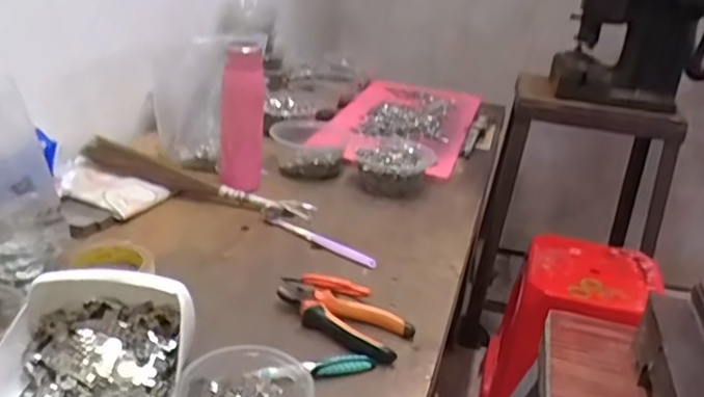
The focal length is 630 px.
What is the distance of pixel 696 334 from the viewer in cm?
64.1

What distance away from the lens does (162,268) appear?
727 mm

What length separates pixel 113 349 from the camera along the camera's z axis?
53.0cm

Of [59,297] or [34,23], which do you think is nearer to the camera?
[59,297]

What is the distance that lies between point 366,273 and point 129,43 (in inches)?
20.79

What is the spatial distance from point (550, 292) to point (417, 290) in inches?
25.82

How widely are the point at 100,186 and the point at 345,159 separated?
39.5 cm

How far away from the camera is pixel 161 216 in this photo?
84.3 centimetres

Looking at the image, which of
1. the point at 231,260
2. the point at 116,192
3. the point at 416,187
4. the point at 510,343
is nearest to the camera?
the point at 231,260

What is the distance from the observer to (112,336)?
541 millimetres

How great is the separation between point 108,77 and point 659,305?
830 mm

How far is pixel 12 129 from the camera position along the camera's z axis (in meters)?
0.621

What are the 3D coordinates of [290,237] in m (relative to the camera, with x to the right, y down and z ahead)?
(-0.083, 0.052, 0.842)

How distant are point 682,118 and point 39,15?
4.744ft

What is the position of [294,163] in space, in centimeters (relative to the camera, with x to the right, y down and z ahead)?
(-9.4, -5.7, 102.0)

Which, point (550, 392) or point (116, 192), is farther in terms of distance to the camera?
point (116, 192)

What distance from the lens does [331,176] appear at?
3.363 feet

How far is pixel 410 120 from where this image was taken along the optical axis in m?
1.331

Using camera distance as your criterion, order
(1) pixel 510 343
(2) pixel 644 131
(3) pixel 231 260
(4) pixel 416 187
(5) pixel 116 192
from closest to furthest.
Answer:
(3) pixel 231 260
(5) pixel 116 192
(4) pixel 416 187
(1) pixel 510 343
(2) pixel 644 131

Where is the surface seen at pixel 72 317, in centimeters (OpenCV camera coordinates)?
(-25.3, 10.7, 56.7)

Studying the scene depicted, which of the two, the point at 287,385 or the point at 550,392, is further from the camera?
the point at 550,392

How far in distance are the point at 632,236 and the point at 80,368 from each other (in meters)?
1.789

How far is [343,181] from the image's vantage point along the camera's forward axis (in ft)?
3.346
